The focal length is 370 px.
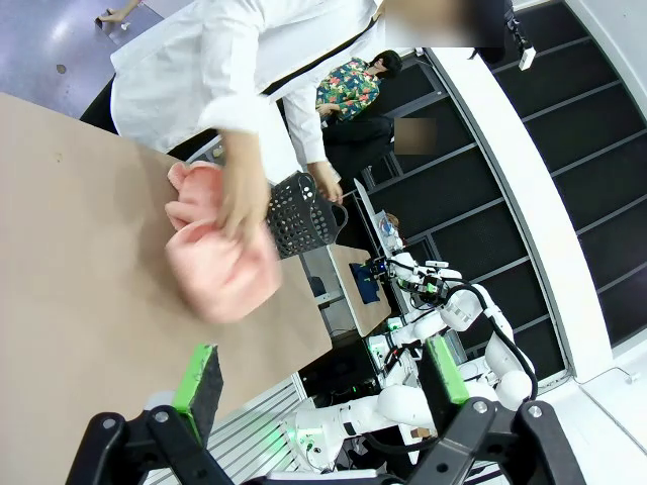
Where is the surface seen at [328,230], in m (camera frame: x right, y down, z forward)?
(0.017, -0.049, 1.046)

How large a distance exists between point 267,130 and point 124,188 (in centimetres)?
110.2

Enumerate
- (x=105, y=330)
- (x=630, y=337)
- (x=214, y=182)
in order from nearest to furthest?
1. (x=105, y=330)
2. (x=214, y=182)
3. (x=630, y=337)

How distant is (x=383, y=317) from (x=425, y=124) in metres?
3.245

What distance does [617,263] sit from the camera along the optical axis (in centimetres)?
352.2

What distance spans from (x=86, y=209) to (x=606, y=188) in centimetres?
507.0

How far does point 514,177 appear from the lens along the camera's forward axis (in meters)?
4.097

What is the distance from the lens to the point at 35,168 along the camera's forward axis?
0.432 m

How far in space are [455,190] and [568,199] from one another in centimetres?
153.2

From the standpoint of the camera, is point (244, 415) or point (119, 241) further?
point (244, 415)

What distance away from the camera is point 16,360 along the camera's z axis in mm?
313

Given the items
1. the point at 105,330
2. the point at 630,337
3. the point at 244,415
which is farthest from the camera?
the point at 630,337

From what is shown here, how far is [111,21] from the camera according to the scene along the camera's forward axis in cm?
204.7

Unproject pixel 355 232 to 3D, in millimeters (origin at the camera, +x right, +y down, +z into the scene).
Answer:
(473, -213, 5204)

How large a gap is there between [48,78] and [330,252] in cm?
192.4

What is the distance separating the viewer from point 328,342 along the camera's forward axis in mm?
1245

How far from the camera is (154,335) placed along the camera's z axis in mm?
557

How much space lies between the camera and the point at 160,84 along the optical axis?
2.204 ft

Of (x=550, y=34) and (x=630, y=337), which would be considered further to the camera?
(x=550, y=34)

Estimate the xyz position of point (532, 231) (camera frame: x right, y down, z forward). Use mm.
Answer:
(2573, -196, 3993)

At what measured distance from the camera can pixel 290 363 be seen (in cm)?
95.1

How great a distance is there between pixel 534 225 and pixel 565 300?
39.81 inches

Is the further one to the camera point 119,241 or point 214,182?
point 214,182
